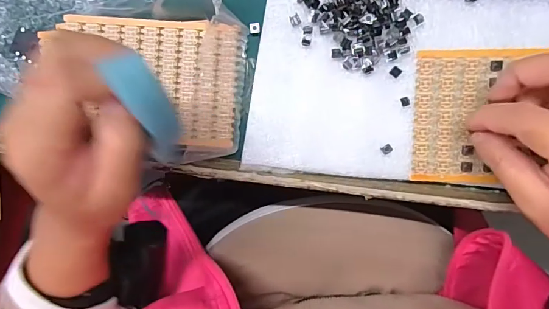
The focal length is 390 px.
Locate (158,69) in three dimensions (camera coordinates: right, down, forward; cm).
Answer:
(-8.3, -6.0, 26.4)

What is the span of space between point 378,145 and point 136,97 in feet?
0.566

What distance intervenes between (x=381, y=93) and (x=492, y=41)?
0.244 feet

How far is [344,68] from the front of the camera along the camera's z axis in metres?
0.268

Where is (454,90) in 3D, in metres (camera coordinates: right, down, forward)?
(0.114, -0.042, 0.272)

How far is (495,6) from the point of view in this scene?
0.268m

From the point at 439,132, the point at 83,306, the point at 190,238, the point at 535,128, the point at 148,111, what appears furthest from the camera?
the point at 190,238

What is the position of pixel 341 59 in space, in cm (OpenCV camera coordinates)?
(4.3, -6.4, 26.8)

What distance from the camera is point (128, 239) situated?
27.1 centimetres

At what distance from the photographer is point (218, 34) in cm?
26.9

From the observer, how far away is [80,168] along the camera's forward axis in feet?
0.531

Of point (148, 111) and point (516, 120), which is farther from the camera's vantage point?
point (516, 120)

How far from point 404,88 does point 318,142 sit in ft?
0.215

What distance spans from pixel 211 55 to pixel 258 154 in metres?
0.077

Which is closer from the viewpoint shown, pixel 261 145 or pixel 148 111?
pixel 148 111

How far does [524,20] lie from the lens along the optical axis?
269 mm

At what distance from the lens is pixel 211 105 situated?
0.271 metres

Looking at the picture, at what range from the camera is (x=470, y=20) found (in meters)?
0.269

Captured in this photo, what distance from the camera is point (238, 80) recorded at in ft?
0.902

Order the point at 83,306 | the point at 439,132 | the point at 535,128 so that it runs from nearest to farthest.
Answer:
the point at 535,128, the point at 83,306, the point at 439,132

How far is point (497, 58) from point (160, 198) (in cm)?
35.1

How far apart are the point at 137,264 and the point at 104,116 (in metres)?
0.150
